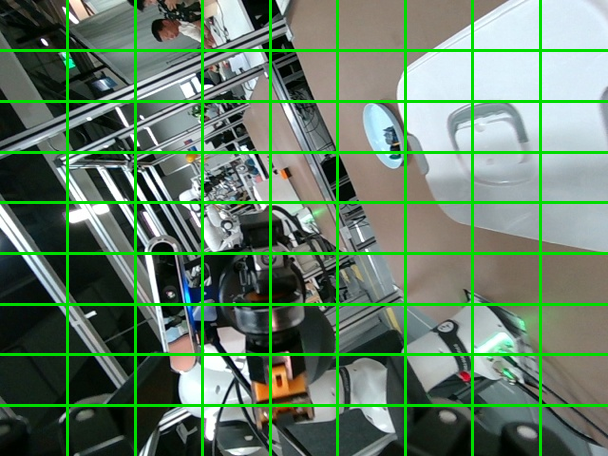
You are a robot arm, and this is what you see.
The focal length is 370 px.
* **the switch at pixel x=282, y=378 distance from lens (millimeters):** 200
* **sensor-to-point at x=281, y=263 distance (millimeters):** 213
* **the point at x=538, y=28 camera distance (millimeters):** 289
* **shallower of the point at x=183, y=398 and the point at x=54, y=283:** point at x=183, y=398
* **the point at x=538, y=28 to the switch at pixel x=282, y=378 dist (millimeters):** 323
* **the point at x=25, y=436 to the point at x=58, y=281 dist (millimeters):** 1451
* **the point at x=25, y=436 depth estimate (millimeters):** 100
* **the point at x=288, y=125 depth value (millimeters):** 2228
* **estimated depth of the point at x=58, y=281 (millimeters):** 1300
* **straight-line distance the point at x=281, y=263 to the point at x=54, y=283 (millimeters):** 1383
